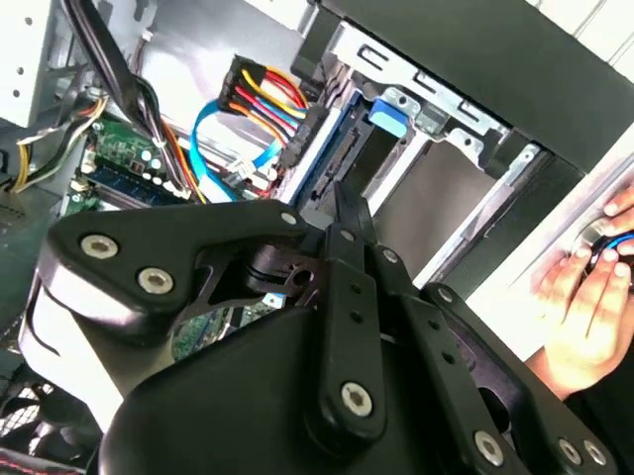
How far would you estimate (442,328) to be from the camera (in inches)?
3.72

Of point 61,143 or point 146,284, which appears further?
point 61,143

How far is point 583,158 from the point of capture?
0.161 meters

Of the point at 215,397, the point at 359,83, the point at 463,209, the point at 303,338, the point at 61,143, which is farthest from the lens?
the point at 61,143

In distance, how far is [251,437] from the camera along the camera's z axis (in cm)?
5.8

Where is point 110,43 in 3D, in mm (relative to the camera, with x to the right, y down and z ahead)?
(-99, -93, 187)

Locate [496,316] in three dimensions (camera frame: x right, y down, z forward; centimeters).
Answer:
(20.0, 9.0, 43.2)

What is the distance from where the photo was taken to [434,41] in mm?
141

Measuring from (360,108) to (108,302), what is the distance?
14.5 centimetres

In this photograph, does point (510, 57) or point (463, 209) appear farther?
point (463, 209)

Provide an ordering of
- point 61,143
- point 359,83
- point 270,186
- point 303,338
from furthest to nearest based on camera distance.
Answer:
point 61,143 > point 270,186 > point 359,83 > point 303,338

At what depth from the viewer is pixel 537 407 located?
88 millimetres

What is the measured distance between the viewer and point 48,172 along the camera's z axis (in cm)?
32.3

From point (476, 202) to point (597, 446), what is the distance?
144 mm

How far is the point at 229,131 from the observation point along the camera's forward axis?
0.331 m

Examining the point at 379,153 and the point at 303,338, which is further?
the point at 379,153

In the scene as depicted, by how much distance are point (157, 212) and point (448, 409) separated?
7.2 cm

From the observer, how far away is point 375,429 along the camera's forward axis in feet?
0.199

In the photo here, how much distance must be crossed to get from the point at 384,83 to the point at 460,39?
0.110 feet

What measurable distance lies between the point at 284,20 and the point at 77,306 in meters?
0.122

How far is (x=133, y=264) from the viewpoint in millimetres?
71

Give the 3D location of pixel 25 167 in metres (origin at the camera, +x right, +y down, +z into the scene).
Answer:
(-0.231, -0.054, 0.308)

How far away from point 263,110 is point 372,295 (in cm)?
10.8
